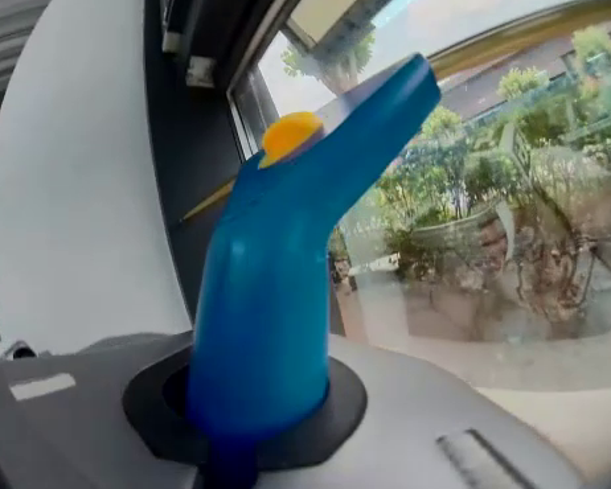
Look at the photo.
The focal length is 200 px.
### How far into the scene is the point at (101, 138), counting from the camera? A rough figure will do.
About 15 centimetres.

### The point at (127, 148) closer than the point at (78, 284)? Reply YES or NO.
NO

### Need depth of the point at (140, 268) from the camera. A rough figure will do.
I'd say 18 centimetres.

### how far between the point at (209, 107) and the point at (101, 138)
A rough figure will do.
That's roughly 15 centimetres.

### What's the range from the camera to the point at (209, 107)? A rough figure will do.
The camera is 21 centimetres from the point at (209, 107).

### Depth estimate for the point at (123, 294), please. A rough figure will do.
Around 17 centimetres.

